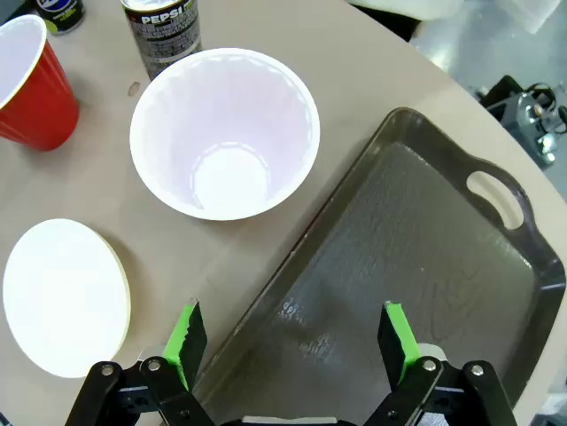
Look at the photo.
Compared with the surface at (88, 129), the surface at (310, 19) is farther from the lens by 48mm.
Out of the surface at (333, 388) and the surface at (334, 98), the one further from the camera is the surface at (334, 98).
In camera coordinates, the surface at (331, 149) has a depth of 277mm.
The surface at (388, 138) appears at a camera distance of 280mm.
